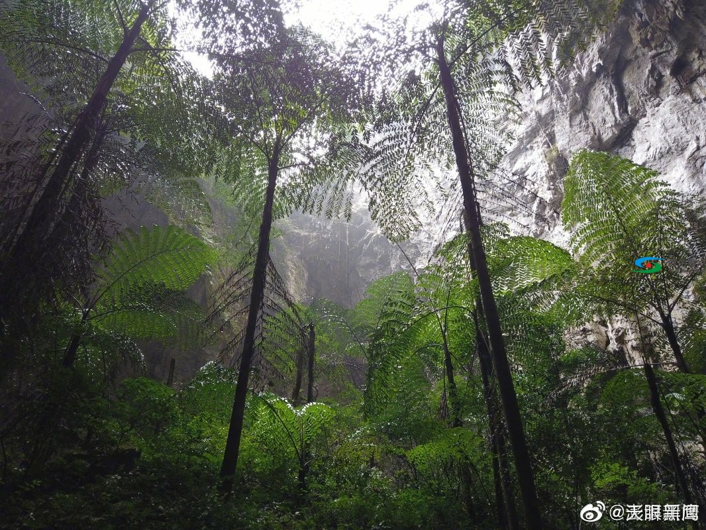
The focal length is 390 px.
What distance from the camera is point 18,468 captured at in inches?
119

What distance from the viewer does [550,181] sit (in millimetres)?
11656

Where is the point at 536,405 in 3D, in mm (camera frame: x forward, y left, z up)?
(3805, -1810, -1386)

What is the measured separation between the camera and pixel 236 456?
322cm

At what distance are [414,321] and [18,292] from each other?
2.70 meters

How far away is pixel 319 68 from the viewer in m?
3.86

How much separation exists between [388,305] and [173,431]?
2905 mm

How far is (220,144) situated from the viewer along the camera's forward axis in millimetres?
4219

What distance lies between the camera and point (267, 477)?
4414 mm

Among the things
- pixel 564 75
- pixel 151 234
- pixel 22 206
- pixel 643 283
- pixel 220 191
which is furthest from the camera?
pixel 564 75

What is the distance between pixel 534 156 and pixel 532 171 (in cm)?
63

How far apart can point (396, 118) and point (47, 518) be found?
11.9 feet

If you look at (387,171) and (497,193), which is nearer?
(497,193)

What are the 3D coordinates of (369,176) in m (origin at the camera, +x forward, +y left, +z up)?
(3.52, -0.15, 0.81)

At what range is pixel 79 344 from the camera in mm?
3764

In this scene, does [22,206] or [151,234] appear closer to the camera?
[22,206]

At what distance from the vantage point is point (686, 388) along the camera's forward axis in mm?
2711

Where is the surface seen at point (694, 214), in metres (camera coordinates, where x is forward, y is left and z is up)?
(3.54, -3.12, 0.46)

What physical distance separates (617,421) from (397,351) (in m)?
2.21

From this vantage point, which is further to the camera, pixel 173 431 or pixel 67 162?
pixel 173 431

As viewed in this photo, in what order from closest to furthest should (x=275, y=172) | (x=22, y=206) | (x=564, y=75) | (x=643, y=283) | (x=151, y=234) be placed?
(x=22, y=206) < (x=643, y=283) < (x=275, y=172) < (x=151, y=234) < (x=564, y=75)

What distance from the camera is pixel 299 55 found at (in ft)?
12.9

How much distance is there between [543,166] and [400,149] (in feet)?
35.3
